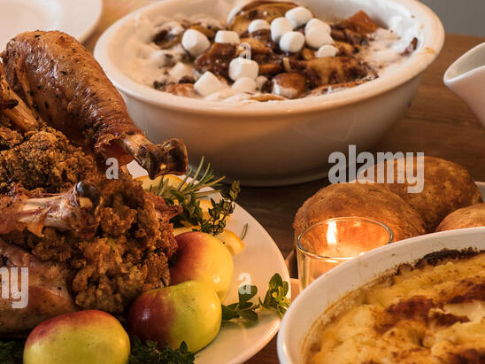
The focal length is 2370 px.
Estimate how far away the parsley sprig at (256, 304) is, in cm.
130.1
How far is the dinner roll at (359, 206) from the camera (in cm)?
136.4
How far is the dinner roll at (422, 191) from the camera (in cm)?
139.0
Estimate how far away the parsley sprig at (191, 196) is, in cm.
141.3
